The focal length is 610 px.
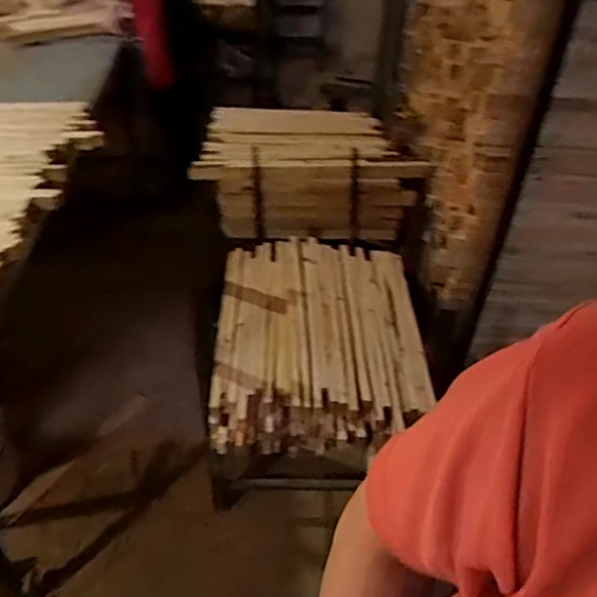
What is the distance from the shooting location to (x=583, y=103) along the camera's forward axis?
1.128 m

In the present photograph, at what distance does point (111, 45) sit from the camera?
226.6 cm

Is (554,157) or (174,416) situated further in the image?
(174,416)

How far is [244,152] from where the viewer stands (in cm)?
165.3

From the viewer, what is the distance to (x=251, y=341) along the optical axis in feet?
4.165

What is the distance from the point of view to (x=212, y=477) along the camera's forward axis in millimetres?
1547

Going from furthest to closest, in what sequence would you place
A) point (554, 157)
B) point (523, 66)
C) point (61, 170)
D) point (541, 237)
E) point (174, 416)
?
point (174, 416)
point (61, 170)
point (541, 237)
point (554, 157)
point (523, 66)

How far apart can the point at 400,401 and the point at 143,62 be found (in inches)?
73.42

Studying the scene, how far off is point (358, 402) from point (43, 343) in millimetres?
1315

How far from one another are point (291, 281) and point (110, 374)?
1.067 m

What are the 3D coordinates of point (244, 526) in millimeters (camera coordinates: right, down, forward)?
(-138, 583, 1551)

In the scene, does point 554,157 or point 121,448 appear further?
point 121,448

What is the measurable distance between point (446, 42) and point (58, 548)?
1.568 metres

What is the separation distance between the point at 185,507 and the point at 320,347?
24.58 inches

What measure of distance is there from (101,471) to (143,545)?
234mm

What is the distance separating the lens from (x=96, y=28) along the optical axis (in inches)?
86.76

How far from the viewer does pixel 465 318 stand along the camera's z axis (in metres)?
1.395

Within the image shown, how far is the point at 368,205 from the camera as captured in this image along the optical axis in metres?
1.676

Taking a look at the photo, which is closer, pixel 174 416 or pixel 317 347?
pixel 317 347

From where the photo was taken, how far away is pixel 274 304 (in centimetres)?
137.5

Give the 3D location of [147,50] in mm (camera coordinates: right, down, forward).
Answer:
(-586, -959, 2350)

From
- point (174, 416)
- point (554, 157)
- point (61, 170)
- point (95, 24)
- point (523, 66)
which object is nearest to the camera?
point (523, 66)

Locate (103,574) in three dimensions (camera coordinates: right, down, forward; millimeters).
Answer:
(-465, 658, 1444)
